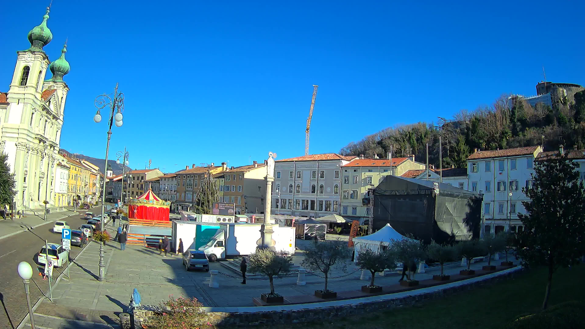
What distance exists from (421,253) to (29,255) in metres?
21.5

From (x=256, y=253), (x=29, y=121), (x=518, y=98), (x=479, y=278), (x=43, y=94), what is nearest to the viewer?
(x=256, y=253)

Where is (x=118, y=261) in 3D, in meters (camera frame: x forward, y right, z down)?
(24.47, -10.90, 6.08)

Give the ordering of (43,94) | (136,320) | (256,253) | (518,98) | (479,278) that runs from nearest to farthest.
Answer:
(136,320)
(256,253)
(479,278)
(43,94)
(518,98)

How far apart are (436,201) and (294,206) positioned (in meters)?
37.6

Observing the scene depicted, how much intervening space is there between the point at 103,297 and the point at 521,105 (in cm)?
7855

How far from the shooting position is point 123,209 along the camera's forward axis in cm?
6788

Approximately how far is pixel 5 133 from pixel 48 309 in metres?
49.8

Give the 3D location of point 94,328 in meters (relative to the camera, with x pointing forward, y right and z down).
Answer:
(11.66, -5.91, 4.89)

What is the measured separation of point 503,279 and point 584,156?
2878cm

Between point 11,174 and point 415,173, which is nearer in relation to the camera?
point 11,174

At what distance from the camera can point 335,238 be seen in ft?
149

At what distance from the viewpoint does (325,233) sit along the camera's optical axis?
146 feet

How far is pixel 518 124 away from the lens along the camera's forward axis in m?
69.8

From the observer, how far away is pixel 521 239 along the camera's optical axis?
49.2ft

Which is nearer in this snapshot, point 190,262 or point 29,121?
point 190,262

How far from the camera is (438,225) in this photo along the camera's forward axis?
101ft

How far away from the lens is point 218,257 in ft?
90.1

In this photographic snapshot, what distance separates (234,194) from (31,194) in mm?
32655

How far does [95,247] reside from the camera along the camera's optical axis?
29828mm

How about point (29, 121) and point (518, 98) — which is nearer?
point (29, 121)

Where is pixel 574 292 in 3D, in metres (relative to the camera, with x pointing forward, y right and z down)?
(15.75, 11.38, 5.18)

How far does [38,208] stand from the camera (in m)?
57.1
